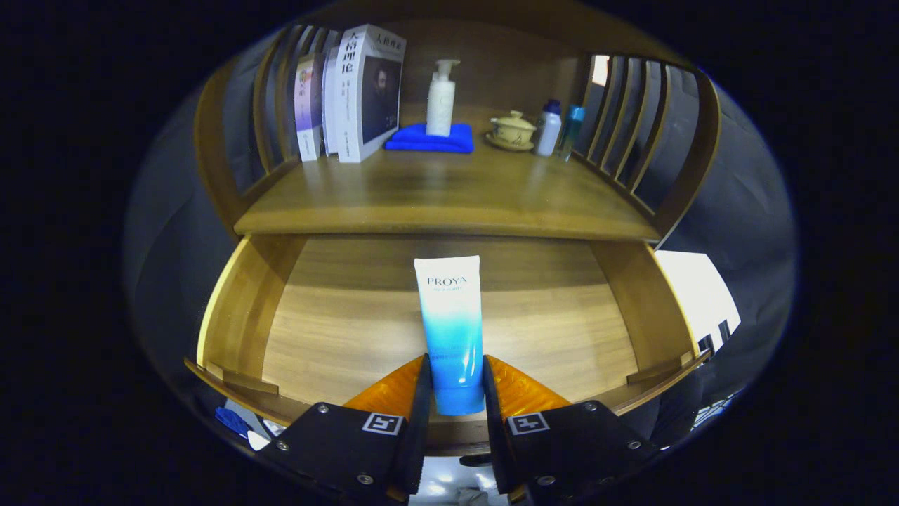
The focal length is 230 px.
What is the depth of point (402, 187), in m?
0.229
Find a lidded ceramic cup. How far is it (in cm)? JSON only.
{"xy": [513, 129], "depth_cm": 31.2}
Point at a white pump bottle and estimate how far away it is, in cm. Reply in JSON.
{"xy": [441, 98], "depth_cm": 27.4}
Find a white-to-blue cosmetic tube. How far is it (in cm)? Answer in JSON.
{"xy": [450, 320], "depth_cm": 13.1}
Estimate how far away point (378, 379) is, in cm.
19.4
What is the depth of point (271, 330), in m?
0.201
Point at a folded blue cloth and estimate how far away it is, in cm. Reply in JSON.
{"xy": [428, 140], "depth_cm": 30.7}
